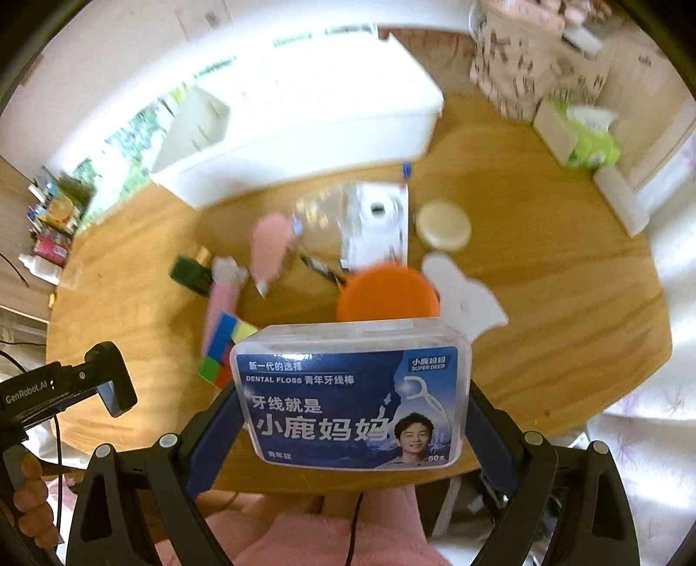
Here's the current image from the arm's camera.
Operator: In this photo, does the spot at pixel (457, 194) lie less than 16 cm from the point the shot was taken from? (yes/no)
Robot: no
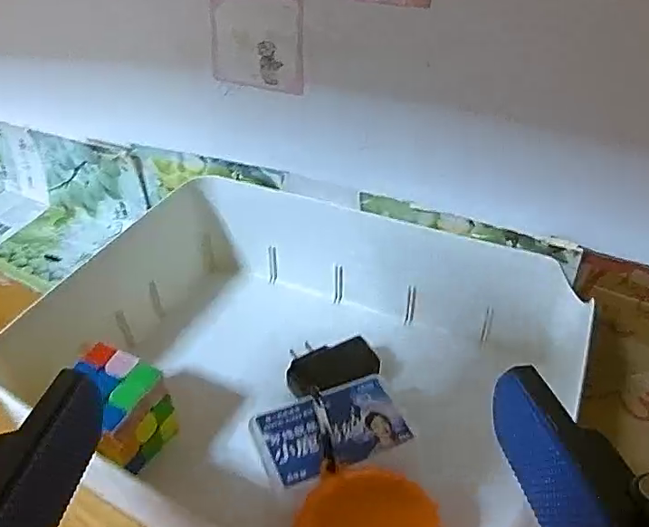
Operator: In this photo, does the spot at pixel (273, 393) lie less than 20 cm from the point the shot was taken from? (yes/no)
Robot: no
